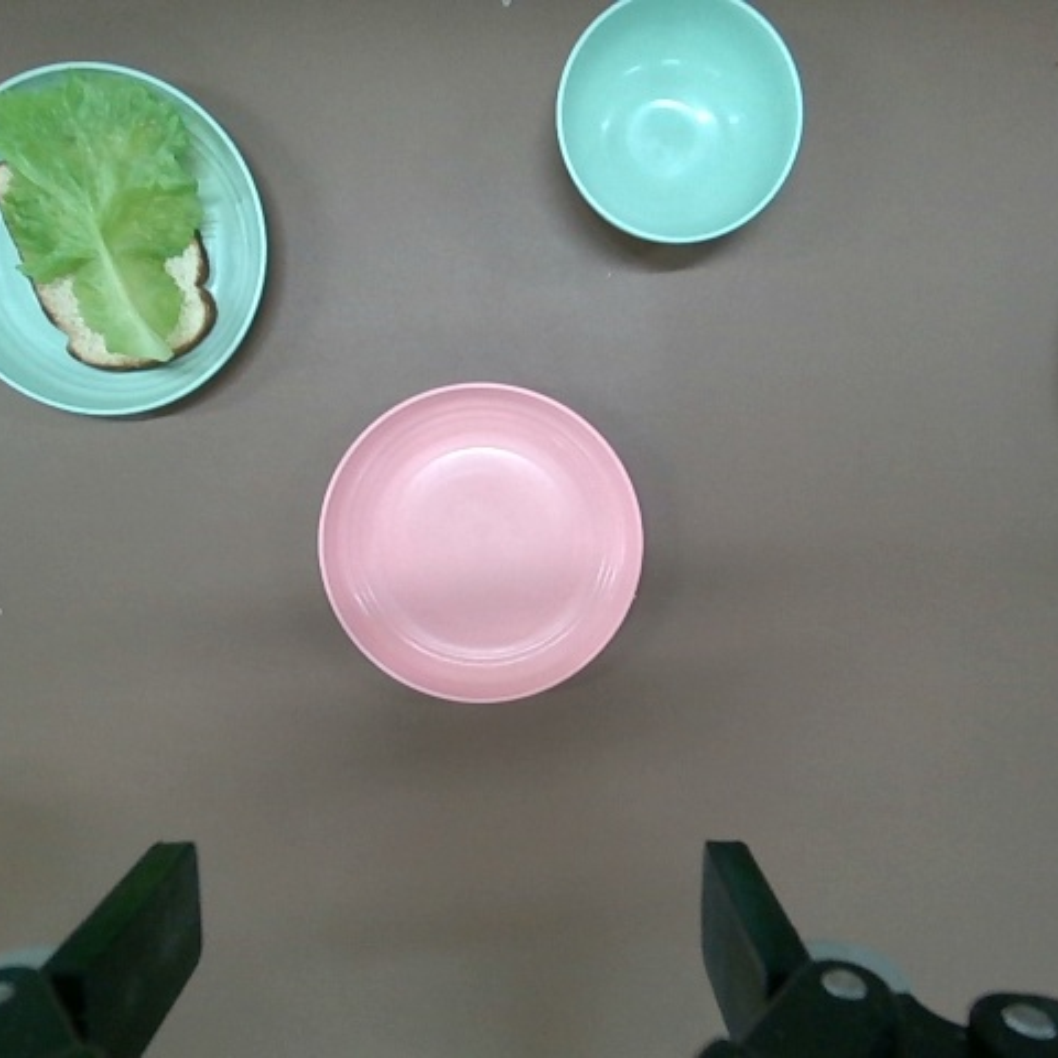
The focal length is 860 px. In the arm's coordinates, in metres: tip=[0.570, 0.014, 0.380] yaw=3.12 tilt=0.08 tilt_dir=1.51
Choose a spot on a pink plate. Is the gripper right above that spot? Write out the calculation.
Pink plate: at (483, 519)
Where the gripper would land: (492, 536)
Gap right in the picture ≈ -0.005 m
Gap up in the picture ≈ 0.012 m
Picture right, in the arm's axes = (cos(yaw), sin(yaw)) = (cos(3.12), sin(3.12)) = (-1.000, 0.022)
Picture up, in the arm's axes = (-sin(yaw), cos(yaw)) = (-0.022, -1.000)
Move = gap right × picture right + gap up × picture up = -0.005 × (-1.000, 0.022) + 0.012 × (-0.022, -1.000) = (0.005, -0.012) m
New position = tip + move = (0.570, 0.014) + (0.005, -0.012) = (0.575, 0.002) m
Length of the move = √(0.005² + (-0.012)²) = 0.013 m
Lined up (within 0.02 m)? 0.013 < 0.02, so yes
